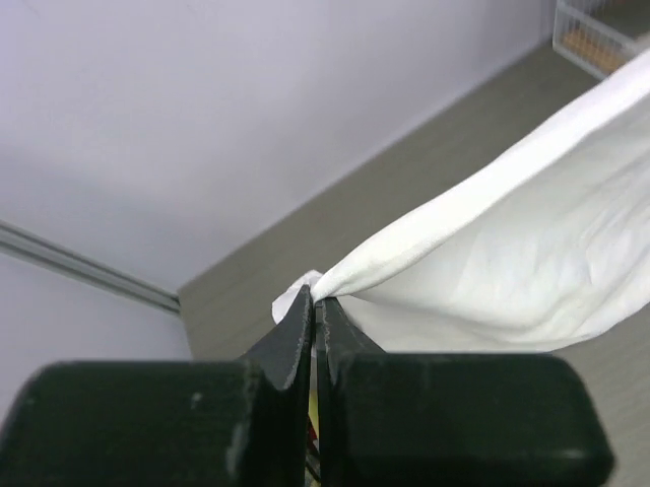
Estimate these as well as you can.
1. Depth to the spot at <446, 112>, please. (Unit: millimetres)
714 mm.
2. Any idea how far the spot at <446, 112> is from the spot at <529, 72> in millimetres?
149 mm.
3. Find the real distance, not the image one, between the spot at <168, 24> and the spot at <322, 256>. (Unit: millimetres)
404 mm.
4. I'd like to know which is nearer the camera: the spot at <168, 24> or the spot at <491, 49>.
The spot at <168, 24>.
